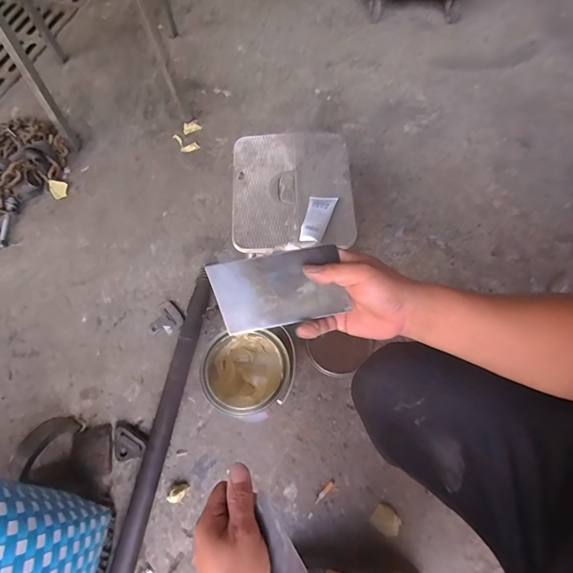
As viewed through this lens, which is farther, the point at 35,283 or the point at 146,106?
the point at 146,106

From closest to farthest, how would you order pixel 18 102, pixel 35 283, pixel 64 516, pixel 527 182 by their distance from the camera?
pixel 64 516, pixel 35 283, pixel 527 182, pixel 18 102

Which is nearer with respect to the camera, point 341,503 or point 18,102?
point 341,503

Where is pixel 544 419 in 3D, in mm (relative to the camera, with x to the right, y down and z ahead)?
(264, 136, 363)

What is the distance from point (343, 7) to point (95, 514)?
5.589ft

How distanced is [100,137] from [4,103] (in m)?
0.394

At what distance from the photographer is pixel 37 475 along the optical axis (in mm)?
703

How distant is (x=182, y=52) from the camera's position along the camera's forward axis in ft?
3.927

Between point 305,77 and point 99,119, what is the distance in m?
0.663

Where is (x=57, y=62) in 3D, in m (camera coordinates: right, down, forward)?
(-0.801, -0.783, 1.237)

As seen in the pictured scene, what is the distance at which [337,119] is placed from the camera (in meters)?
1.087

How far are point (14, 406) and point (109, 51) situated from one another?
45.00 inches

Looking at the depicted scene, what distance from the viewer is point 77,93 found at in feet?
3.822

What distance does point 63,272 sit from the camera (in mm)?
881

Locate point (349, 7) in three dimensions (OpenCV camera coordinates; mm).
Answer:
(236, -1048, 1328)

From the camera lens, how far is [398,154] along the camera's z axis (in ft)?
3.203

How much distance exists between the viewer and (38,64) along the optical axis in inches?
49.30

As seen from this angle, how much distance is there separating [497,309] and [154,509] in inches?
27.48

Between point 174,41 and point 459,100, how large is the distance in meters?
1.006

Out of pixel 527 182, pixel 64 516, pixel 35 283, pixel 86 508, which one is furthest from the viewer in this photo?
pixel 527 182

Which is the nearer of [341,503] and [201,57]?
[341,503]

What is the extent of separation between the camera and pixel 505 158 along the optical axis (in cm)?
102.6

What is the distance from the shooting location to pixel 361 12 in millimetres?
1293
